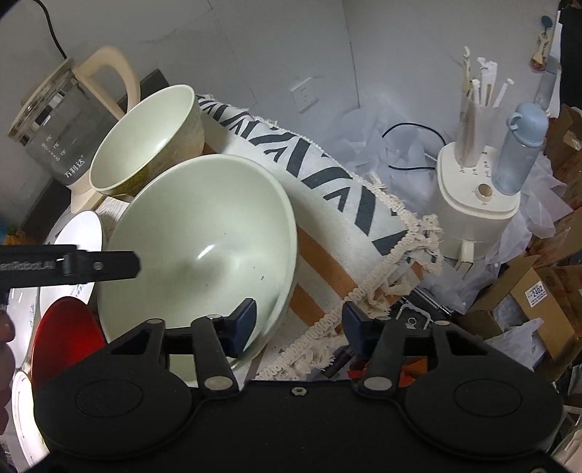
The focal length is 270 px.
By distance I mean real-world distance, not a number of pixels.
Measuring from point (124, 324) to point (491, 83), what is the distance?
0.57 meters

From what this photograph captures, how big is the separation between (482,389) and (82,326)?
211 millimetres

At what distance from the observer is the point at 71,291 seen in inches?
10.50

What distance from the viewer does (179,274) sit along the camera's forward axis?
18.4 centimetres

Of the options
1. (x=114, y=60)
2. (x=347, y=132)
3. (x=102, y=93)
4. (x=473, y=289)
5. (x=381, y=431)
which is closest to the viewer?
(x=381, y=431)

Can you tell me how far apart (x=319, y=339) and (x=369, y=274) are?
61 millimetres

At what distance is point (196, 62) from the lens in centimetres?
45.7

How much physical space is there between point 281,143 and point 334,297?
15.8 centimetres

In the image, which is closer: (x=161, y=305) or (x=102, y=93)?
(x=161, y=305)

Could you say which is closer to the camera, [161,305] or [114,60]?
[161,305]

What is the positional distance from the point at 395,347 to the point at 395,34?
788 millimetres

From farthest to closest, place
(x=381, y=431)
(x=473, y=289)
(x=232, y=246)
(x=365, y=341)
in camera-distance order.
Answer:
(x=473, y=289) → (x=232, y=246) → (x=365, y=341) → (x=381, y=431)

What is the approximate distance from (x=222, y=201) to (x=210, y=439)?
0.16 m

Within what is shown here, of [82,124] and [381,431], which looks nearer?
[381,431]

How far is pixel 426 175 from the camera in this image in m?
0.75

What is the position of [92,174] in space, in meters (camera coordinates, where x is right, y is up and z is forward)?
(-0.231, 0.075, 0.234)

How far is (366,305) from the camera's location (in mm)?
201

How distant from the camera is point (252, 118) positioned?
0.30 meters

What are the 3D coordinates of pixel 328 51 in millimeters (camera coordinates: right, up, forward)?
(87, 560, 661)

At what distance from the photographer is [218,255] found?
193 mm

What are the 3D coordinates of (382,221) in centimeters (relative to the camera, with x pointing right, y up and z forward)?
(6.6, 1.6, 20.7)

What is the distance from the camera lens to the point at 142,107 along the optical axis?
0.887 ft

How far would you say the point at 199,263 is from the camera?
7.55 inches
